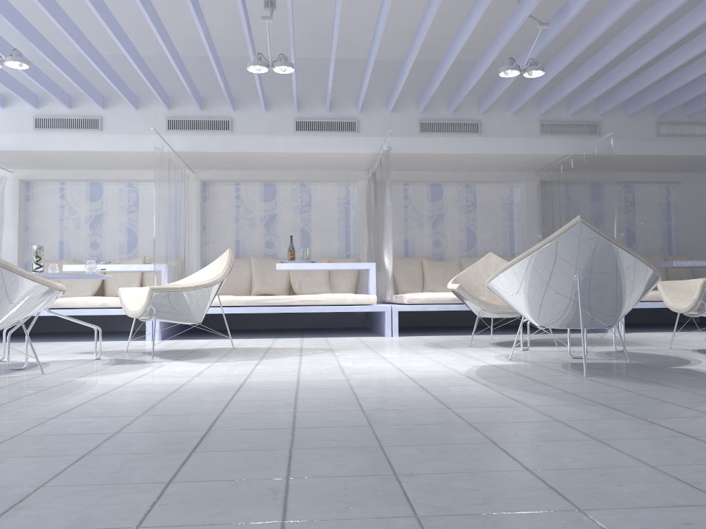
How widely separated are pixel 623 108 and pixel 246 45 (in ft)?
14.3

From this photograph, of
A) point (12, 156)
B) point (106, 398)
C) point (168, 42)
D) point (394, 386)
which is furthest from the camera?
point (12, 156)

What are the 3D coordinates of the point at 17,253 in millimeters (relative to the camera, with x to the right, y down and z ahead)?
(-4107, -131, 7486)

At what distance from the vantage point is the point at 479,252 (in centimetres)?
812

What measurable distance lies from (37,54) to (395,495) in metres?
7.05

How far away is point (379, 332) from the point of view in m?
6.26

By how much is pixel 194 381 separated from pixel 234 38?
4.57m

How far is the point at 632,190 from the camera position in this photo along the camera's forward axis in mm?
8334

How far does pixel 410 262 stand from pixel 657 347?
3783 mm

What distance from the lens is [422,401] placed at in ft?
7.28

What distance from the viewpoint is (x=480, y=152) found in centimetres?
696

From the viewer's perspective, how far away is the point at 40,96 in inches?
261

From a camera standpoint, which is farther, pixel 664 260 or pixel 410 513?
pixel 664 260

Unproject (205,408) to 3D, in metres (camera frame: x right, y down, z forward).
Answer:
(-0.51, 0.50, 2.11)

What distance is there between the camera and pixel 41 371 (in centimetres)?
317

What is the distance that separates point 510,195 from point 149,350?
5.36m

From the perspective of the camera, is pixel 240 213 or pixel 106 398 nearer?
pixel 106 398

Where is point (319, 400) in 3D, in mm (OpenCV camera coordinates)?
(-124, 503, 2259)

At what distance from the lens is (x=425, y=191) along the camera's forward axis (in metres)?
8.11

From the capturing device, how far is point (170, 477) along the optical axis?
1303mm

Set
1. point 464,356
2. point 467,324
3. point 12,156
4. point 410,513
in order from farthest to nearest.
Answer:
point 467,324
point 12,156
point 464,356
point 410,513

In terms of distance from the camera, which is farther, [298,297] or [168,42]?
[298,297]

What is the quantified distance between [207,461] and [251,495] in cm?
29
